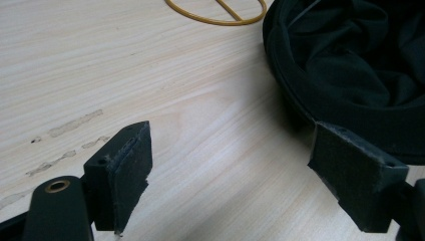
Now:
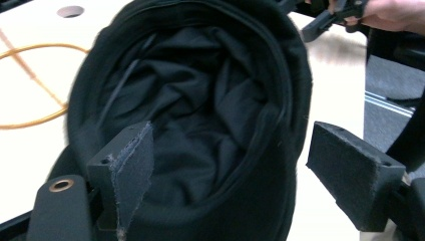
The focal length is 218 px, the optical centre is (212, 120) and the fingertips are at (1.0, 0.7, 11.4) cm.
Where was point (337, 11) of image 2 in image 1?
out of view
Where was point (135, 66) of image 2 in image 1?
out of view
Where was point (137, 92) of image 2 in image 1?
[321, 19]
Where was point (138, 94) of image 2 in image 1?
[322, 21]
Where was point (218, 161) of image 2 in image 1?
[394, 91]
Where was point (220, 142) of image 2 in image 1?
[396, 77]
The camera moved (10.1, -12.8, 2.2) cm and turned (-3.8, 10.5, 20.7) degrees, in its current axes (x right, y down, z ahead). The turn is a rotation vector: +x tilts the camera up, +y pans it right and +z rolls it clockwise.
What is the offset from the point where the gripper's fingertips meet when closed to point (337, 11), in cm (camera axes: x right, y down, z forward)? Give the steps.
Match in image 1: out of view, so can't triangulate
Estimated depth: about 27.7 cm
Right of the camera: about 16.0 cm
Down from the camera: about -14.0 cm
Offset = (right, down, depth) - fingertips = (16.0, -14.0, 27.7) - (1.0, 0.7, 11.4) = (15.0, -14.7, 16.3) cm
Between the fingers? no
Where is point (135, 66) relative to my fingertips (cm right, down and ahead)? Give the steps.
Match in image 1: out of view, so can't triangulate
Estimated depth: about 22.1 cm
Right of the camera = (x - centre x) * depth / focal length = (135 - 212) * 22.1 / 218 = -7.8 cm
Down from the camera = (y - centre y) * depth / focal length = (66 - 120) * 22.1 / 218 = -5.5 cm
Offset = (right, down, depth) - fingertips = (-7.8, -5.5, 22.1) - (1.0, 0.7, 11.4) = (-8.8, -6.2, 10.7) cm
Between the fingers? no
